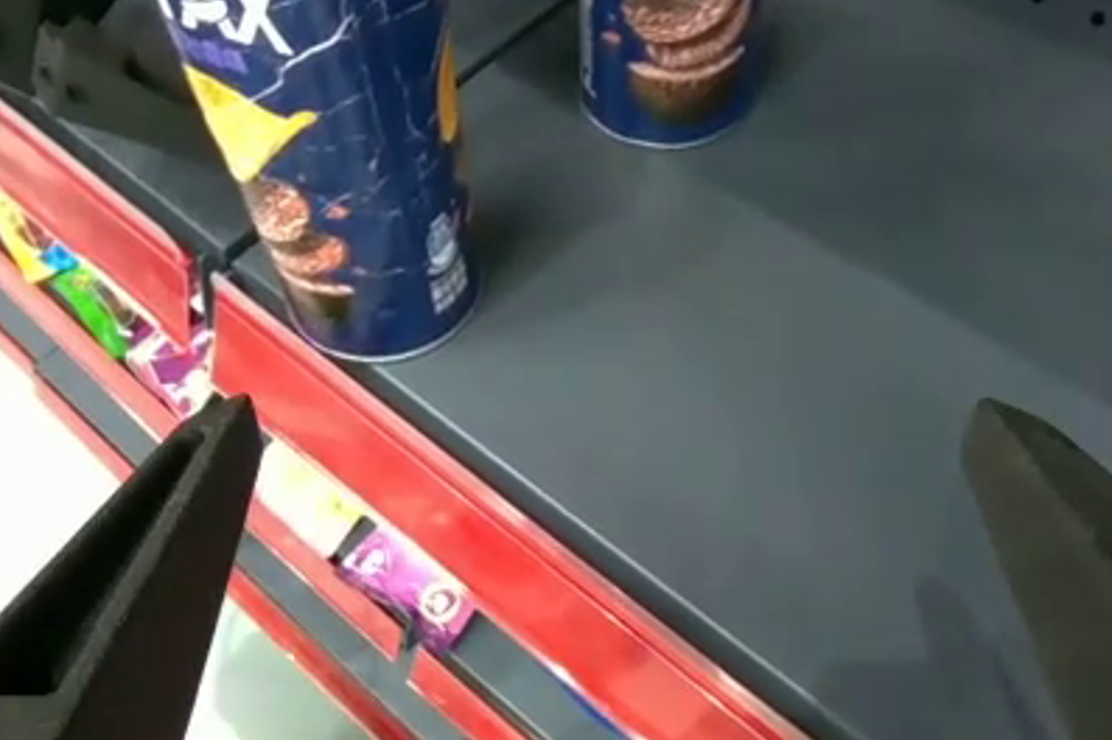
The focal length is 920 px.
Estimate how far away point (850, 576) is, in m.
0.25
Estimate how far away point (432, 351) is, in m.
0.30
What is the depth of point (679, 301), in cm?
30.3
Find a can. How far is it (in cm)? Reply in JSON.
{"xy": [668, 7], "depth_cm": 28.8}
